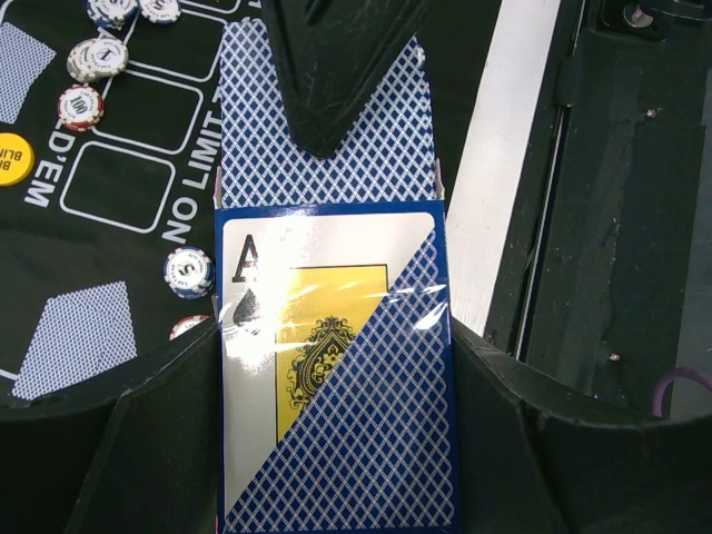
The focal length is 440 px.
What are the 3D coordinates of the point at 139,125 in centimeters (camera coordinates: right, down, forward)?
(-20.4, -14.0, 41.3)

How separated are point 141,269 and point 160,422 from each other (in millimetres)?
340

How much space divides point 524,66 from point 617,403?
330mm

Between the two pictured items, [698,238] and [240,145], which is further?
[698,238]

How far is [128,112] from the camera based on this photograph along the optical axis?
0.415m

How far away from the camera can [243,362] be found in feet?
0.381

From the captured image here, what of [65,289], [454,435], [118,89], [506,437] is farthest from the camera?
[118,89]

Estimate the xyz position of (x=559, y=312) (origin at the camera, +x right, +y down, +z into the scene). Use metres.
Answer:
(0.185, 0.036, 0.393)

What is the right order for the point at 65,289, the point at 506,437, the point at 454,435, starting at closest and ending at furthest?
the point at 506,437 → the point at 454,435 → the point at 65,289

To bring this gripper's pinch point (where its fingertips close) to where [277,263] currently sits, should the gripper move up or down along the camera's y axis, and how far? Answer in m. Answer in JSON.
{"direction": "up", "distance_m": 0.020}

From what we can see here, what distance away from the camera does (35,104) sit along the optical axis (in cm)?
41.5

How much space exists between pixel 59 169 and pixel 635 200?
0.543 metres

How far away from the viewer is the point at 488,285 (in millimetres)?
396

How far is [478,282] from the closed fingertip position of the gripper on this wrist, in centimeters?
27.4

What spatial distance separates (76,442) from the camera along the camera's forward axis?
2.46 inches

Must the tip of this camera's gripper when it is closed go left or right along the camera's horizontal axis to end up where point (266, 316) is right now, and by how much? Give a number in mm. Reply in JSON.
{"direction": "left", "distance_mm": 19}

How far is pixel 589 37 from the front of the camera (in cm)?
44.0

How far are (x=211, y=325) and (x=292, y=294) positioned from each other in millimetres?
26

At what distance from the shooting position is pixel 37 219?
397mm

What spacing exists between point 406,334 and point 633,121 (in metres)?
0.433

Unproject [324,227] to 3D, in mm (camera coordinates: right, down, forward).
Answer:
(-8, -13, 124)

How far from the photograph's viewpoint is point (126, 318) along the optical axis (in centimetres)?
38.4

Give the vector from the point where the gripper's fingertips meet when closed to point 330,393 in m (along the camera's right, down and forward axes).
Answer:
(-0.001, 0.015, -0.034)

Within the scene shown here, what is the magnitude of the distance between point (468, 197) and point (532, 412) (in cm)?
35.9

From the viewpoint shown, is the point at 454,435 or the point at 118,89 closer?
the point at 454,435

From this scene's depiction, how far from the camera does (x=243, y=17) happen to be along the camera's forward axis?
1.424 ft

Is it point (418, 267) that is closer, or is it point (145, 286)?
point (418, 267)
